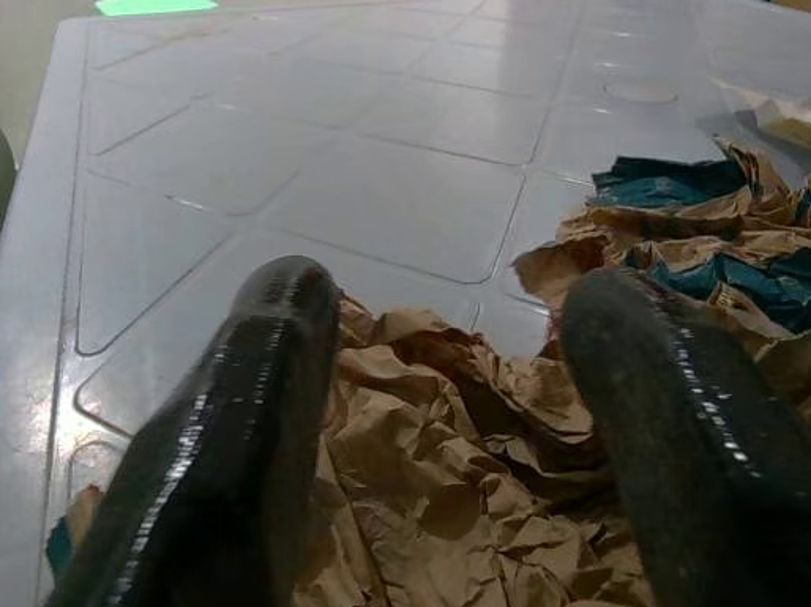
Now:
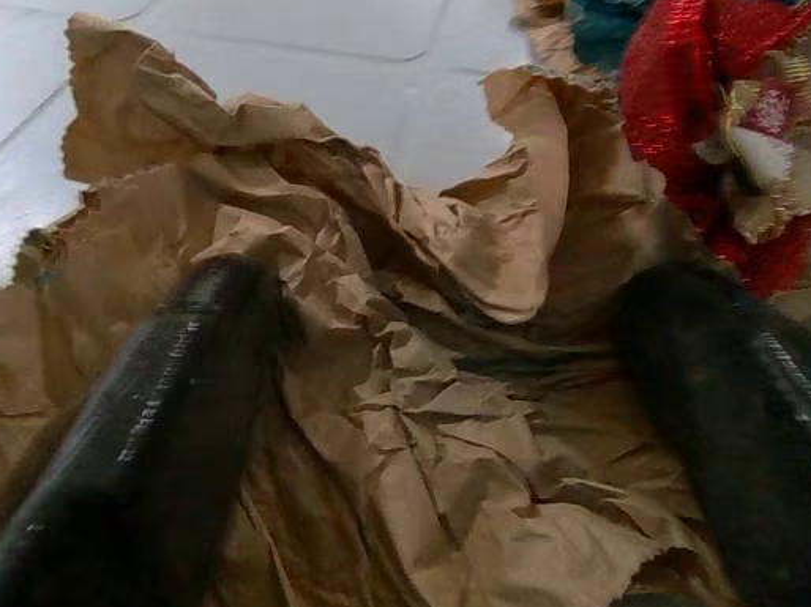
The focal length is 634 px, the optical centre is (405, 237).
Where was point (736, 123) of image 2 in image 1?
hidden
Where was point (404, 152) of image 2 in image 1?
hidden
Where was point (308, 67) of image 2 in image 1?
[393, 278]
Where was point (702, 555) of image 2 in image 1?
out of view
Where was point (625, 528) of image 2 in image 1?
out of view
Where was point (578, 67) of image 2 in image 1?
hidden
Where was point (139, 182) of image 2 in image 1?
hidden
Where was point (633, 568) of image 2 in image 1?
out of view
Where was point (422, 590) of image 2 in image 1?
out of view
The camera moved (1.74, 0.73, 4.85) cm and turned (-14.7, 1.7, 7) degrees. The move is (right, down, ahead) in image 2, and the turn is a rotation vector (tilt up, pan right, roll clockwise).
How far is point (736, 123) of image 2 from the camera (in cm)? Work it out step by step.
In image 1: hidden, so can't triangulate
Estimated depth ≈ 9.8 cm
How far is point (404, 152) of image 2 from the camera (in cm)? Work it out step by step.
In image 1: hidden, so can't triangulate
Estimated depth ≈ 17.0 cm
